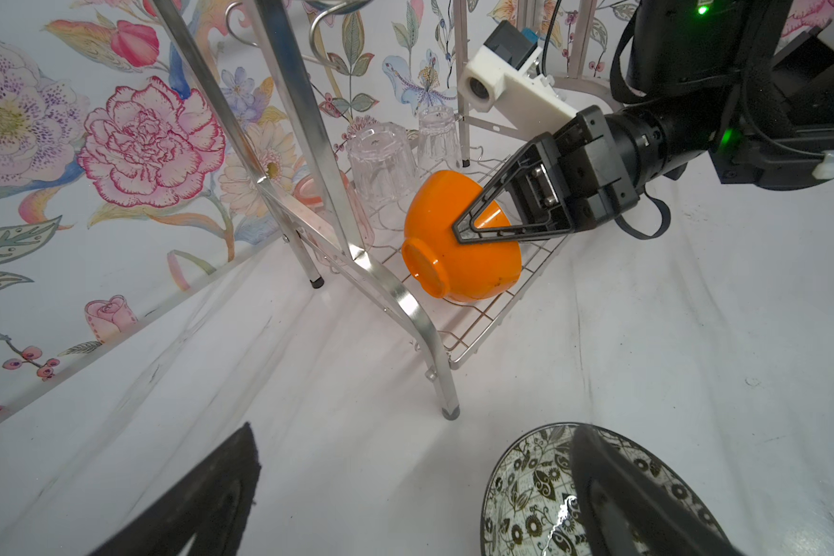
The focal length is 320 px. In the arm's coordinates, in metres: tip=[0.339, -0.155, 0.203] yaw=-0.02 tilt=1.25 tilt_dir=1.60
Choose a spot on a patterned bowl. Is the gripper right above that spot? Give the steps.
Patterned bowl: at (530, 491)
Spot straight below the gripper: (454, 538)
Offset right in the picture ≈ 0.054 m
Offset up in the picture ≈ 0.015 m
Picture right, in the arm's axes = (cos(yaw), sin(yaw)) = (cos(-0.02), sin(-0.02)) = (1.000, -0.020)
Picture up, in the arm's axes = (-sin(yaw), cos(yaw)) = (0.020, 1.000)
Move = offset right × picture right + offset up × picture up = 0.054 × (1.000, -0.020) + 0.015 × (0.020, 1.000) = (0.054, 0.014) m
Target = tip + move = (0.339, -0.155) + (0.054, 0.014) = (0.393, -0.141) m
Distance to move = √(0.054² + 0.014²) = 0.056 m
Lined up (within 0.02 m)? 0.056 ≥ 0.02, so no
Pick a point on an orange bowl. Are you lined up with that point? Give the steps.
Orange bowl: at (461, 273)
Spot straight below the gripper: (454, 538)
Offset right in the picture ≈ 0.027 m
Offset up in the picture ≈ 0.138 m
Picture right, in the arm's axes = (cos(yaw), sin(yaw)) = (cos(-0.02), sin(-0.02)) = (1.000, -0.020)
Picture up, in the arm's axes = (-sin(yaw), cos(yaw)) = (0.020, 1.000)
Move = offset right × picture right + offset up × picture up = 0.027 × (1.000, -0.020) + 0.138 × (0.020, 1.000) = (0.030, 0.137) m
Target = tip + move = (0.339, -0.155) + (0.030, 0.137) = (0.369, -0.018) m
Distance to move = √(0.030² + 0.137²) = 0.140 m
Lined up (within 0.02 m)? 0.140 ≥ 0.02, so no
